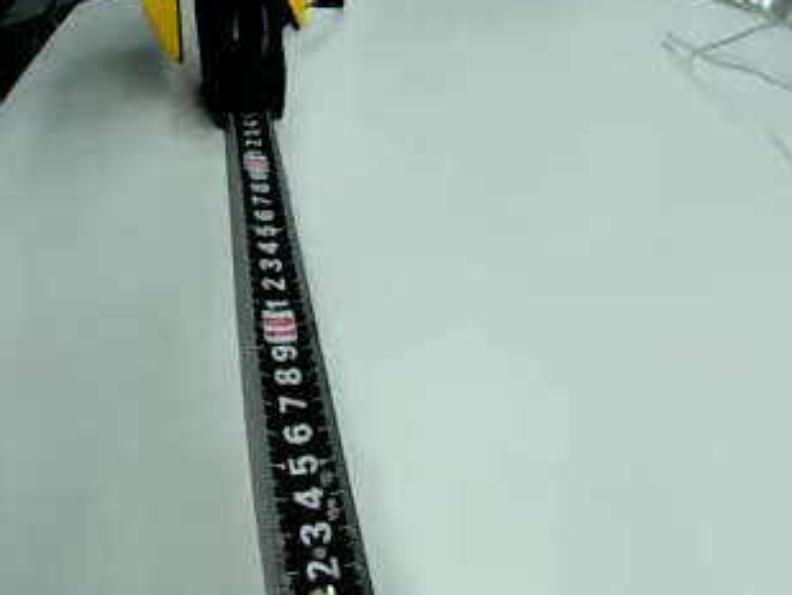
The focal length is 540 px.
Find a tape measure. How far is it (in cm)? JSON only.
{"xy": [319, 573], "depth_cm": 13.0}
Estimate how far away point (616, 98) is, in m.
0.29
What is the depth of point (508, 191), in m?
0.23
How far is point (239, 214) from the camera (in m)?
0.22
